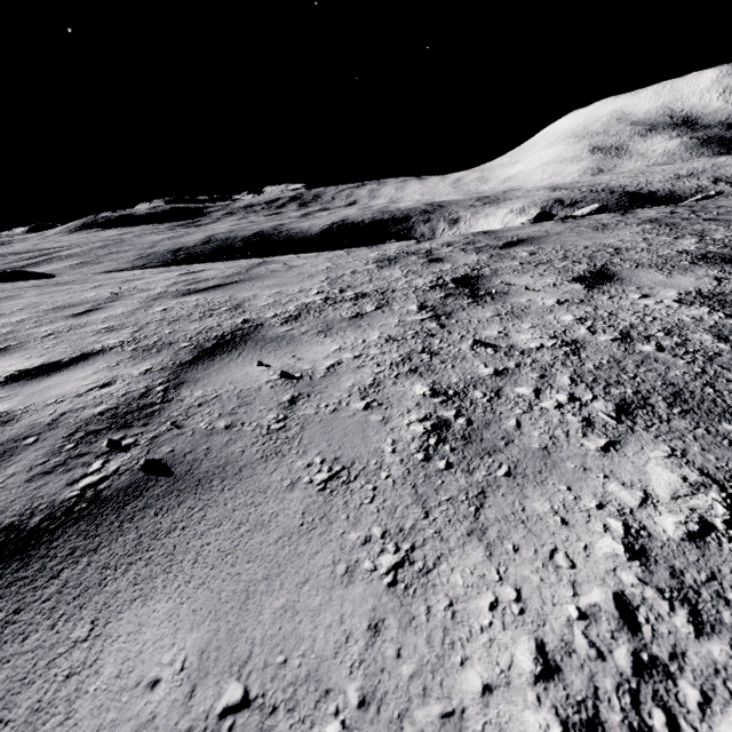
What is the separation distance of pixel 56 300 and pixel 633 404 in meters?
6.52

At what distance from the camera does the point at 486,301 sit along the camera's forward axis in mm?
2744

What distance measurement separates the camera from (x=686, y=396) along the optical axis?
1354 mm

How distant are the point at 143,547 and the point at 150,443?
1.88 feet

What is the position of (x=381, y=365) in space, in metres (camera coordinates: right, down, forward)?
(0.08, 0.00, 1.91)

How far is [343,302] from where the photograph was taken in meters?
3.19

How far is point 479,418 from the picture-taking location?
138cm

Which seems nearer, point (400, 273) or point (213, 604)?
point (213, 604)

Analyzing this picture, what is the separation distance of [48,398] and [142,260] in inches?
3656

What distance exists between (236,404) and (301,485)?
2.30 feet

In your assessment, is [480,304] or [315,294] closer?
[480,304]

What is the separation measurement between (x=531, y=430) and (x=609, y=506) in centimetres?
35

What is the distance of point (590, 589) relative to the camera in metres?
0.77

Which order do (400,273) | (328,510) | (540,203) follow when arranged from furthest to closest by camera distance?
1. (540,203)
2. (400,273)
3. (328,510)

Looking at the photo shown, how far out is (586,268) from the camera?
3350 millimetres

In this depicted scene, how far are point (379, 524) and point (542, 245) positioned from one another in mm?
4834

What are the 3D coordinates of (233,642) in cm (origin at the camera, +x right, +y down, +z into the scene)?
(-27, 57, 75)

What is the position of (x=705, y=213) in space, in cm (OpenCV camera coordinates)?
(545, -245, 588)

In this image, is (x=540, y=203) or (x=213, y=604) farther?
(x=540, y=203)

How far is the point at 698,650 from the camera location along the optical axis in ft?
2.14

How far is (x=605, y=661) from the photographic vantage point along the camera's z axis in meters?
0.65

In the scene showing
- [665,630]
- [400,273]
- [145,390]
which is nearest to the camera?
[665,630]

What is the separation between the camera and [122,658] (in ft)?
2.45
